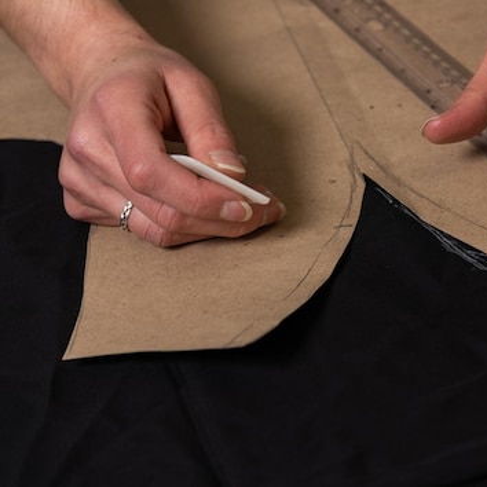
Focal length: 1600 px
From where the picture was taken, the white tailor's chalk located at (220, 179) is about 0.655 m away.
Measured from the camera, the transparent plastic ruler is 0.753 m away.
